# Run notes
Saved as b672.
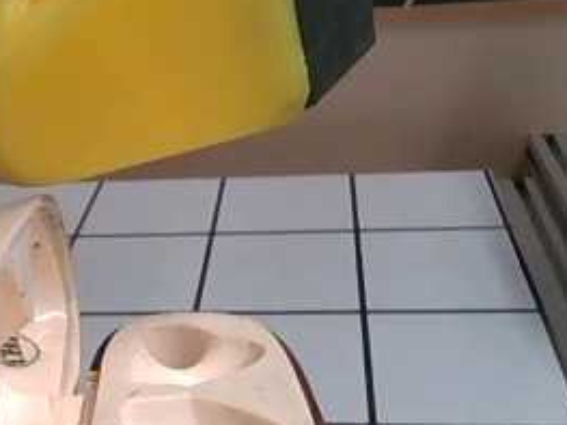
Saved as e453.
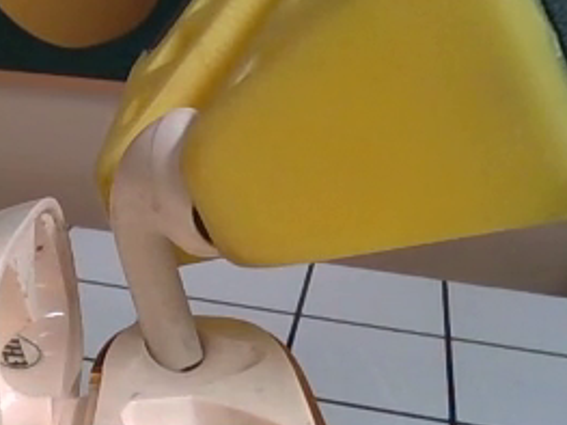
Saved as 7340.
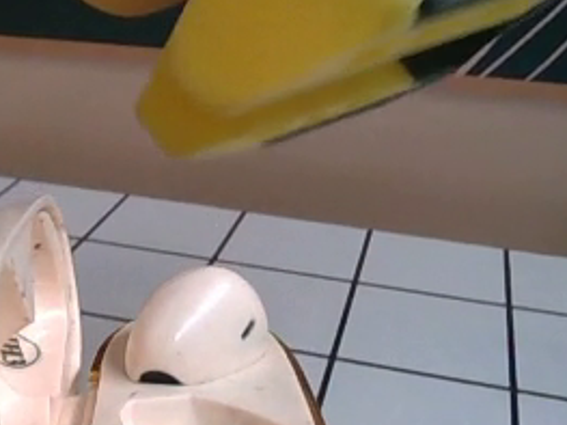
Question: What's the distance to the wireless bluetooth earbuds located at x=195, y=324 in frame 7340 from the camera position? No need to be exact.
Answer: 9 centimetres

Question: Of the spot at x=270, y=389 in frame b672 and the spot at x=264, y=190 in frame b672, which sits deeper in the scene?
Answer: The spot at x=264, y=190 in frame b672

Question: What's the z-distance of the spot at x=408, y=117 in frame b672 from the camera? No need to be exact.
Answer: 73 centimetres

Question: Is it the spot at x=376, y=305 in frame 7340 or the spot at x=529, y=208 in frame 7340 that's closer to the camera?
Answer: The spot at x=376, y=305 in frame 7340

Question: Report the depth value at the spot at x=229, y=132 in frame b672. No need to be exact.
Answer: 10 centimetres

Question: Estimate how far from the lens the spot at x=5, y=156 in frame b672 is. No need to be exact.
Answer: 9 centimetres

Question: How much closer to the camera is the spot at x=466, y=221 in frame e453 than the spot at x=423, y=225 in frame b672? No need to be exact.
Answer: 52 centimetres

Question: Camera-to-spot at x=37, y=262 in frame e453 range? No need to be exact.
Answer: 9 centimetres

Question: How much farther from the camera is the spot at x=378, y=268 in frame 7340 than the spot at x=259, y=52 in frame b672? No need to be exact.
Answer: 51 centimetres

